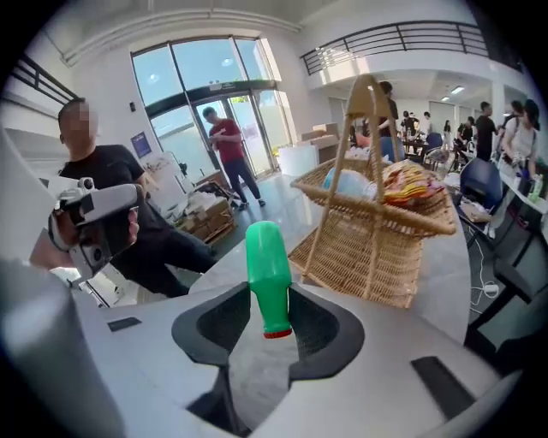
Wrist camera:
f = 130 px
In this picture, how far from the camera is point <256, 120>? 2.9 metres
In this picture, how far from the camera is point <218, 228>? 1.8 metres
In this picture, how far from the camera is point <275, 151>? 3.6 metres
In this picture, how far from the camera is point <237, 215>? 2.3 metres
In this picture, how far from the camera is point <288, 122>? 3.3 metres
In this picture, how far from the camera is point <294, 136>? 3.5 metres
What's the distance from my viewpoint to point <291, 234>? 0.4 metres
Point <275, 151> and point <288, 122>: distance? 1.0 metres
